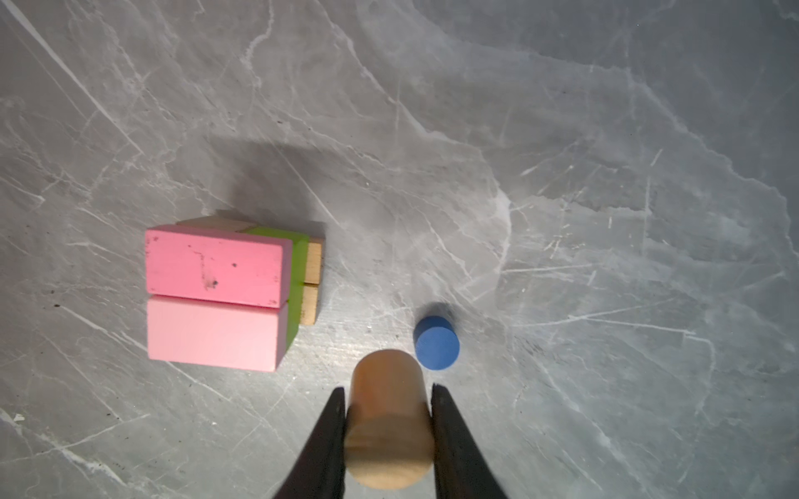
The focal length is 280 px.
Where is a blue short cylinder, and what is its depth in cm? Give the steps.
Pixel: (437, 342)
Edges: (414, 345), (458, 339)
Apparent size = sqrt((458 - 414)**2 + (345 - 339)**2) = 44 px
Actual size ~ 3.0 cm
Depth = focal length * actual size / apparent size = 280 * 3.0 / 44 = 19.1 cm
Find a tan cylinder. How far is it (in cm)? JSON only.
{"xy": [389, 444], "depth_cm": 8.1}
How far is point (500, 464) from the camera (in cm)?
22.3
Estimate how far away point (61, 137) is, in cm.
17.0
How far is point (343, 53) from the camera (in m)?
0.167
